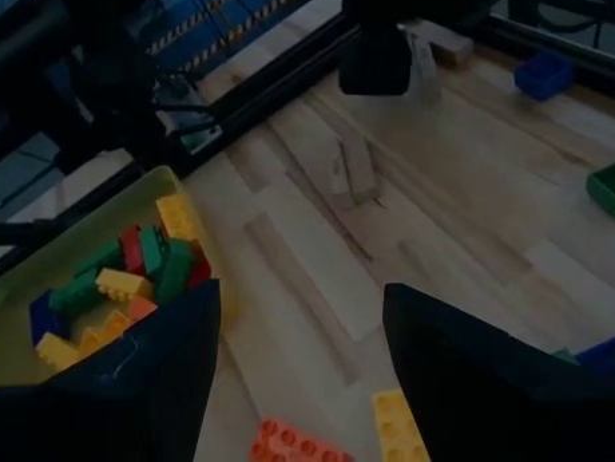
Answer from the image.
<question>Counting objects from the left edge of the photo, would the small blue block seen at <546, 74> be counted before the yellow brick seen at <55, 350>?</question>
<answer>no</answer>
<question>In the horizontal range covered by the small blue block seen at <546, 74> and the yellow block seen at <120, 285>, is the yellow block seen at <120, 285> at the right or left end?</question>
<answer>left</answer>
<question>With the camera's rightward direction counted as positive, is the sideways correction the gripper needs to line up with the yellow brick seen at <55, 350> negative or positive?</question>
<answer>negative</answer>
<question>If detections are sorted by top-left-origin y in descending order, which comes first, the yellow block seen at <120, 285> or the small blue block seen at <546, 74>?</question>
<answer>the yellow block</answer>
